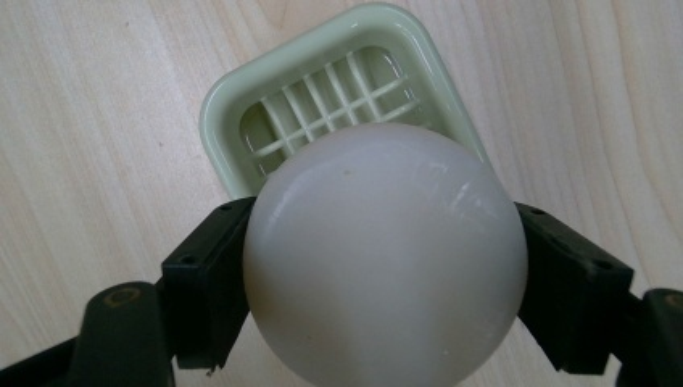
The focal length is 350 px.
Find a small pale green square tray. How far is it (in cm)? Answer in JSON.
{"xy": [219, 100], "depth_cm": 11.8}
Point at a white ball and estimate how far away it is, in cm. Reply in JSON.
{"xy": [385, 249], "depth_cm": 7.1}
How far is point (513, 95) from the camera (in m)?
0.150
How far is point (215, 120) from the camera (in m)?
0.117
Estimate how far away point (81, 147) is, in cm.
14.9
